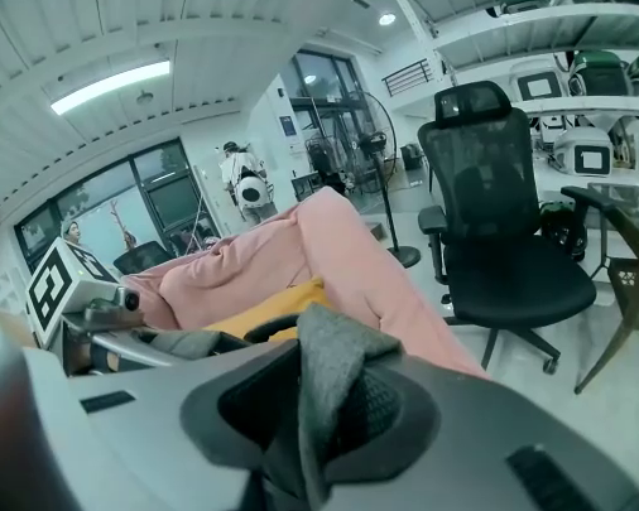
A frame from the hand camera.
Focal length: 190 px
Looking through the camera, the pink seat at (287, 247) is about 445 mm away.
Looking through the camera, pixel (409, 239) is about 1968 mm away.
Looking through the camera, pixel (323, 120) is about 4344 mm away.
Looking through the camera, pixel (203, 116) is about 2517 mm away.
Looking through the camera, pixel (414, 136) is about 6528 mm away.
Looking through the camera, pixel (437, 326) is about 282 mm away.
